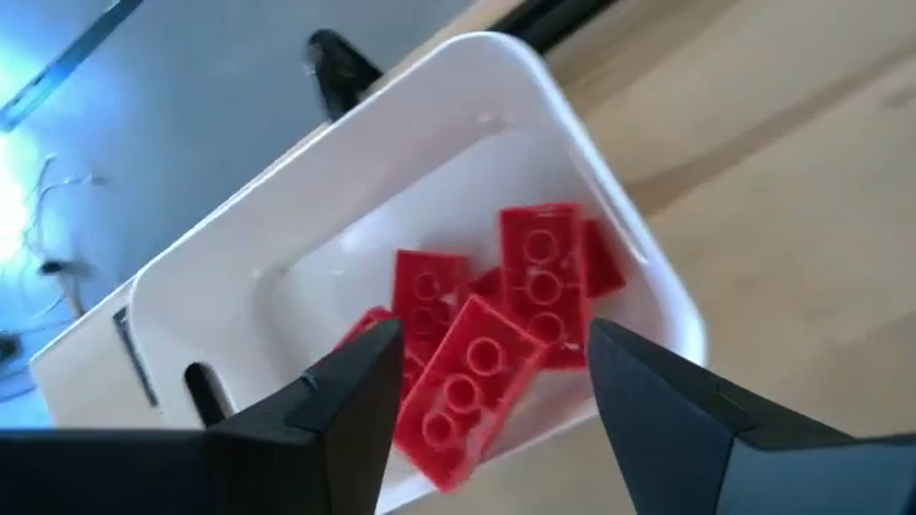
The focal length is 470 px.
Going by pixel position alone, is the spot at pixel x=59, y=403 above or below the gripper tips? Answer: In the picture, the spot at pixel x=59, y=403 is below the gripper tips.
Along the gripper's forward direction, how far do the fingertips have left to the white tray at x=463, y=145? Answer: Estimated 138 millimeters.
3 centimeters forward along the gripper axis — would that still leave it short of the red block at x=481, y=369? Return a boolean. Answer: true
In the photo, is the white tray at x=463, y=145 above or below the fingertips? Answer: The white tray at x=463, y=145 appears above the fingertips in the photo.
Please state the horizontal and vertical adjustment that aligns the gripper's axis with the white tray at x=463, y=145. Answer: You'd move 10 millimeters to the left and 31 millimeters up.
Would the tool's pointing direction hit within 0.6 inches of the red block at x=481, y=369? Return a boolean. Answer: false
